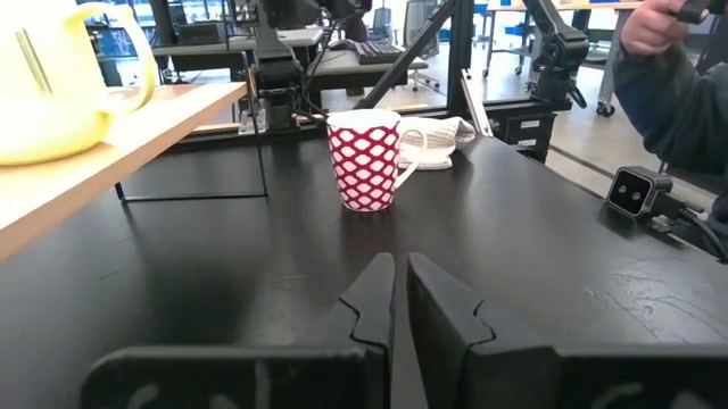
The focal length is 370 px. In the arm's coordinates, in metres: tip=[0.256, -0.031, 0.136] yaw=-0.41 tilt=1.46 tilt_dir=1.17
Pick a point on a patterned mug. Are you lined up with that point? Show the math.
Patterned mug: pixel (365, 138)
Going straight down, the gripper lands: below the picture
Gap right in the picture ≈ -0.014 m
Gap up in the picture ≈ 0.297 m
Picture right, in the arm's axes = (cos(yaw), sin(yaw)) = (cos(-0.41), sin(-0.41)) = (0.917, -0.399)
Picture up, in the arm's axes = (-sin(yaw), cos(yaw)) = (0.399, 0.917)
Move = gap right × picture right + gap up × picture up = -0.014 × (0.917, -0.399) + 0.297 × (0.399, 0.917) = (0.106, 0.278) m
Goal = tip + move = (0.256, -0.031) + (0.106, 0.278) = (0.362, 0.247) m
Distance to move = √(0.106² + 0.278²) = 0.298 m
Lined up (within 0.02 m)? 0.298 ≥ 0.02, so no
